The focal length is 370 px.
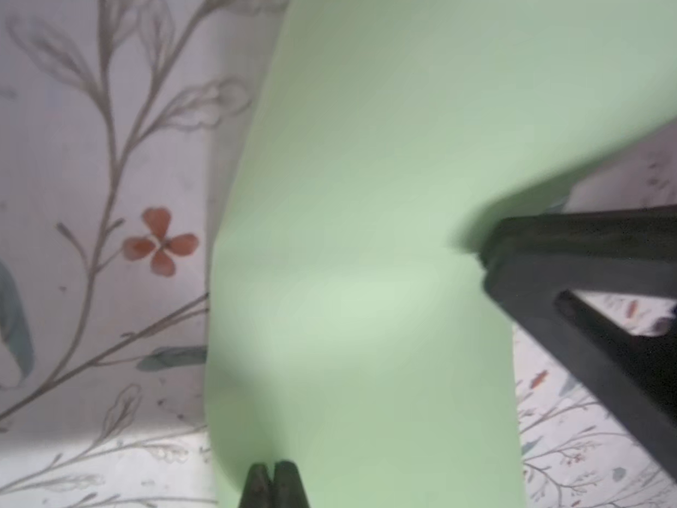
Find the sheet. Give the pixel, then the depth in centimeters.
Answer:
[378,290], 9.9 centimeters

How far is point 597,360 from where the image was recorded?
100mm

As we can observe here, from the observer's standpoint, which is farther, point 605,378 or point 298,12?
point 605,378

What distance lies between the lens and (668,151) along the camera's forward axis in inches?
5.51

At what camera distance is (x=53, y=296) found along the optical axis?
64 mm

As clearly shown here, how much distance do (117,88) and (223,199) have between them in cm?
2.6

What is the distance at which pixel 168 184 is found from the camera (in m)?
0.068

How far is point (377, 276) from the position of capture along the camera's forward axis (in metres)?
0.097

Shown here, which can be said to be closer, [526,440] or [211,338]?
[211,338]

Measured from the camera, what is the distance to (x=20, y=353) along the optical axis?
0.213 feet

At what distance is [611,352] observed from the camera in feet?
0.335

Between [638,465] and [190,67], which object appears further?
[638,465]

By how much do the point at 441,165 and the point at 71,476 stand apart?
0.376ft

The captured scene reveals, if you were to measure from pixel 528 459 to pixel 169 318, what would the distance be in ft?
0.648

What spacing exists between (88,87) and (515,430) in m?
0.182

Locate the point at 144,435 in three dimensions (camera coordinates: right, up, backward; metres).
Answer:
(-0.051, -0.044, -0.086)

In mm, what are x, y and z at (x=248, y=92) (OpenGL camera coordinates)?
(-18, 29, -70)

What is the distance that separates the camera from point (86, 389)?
0.244 feet
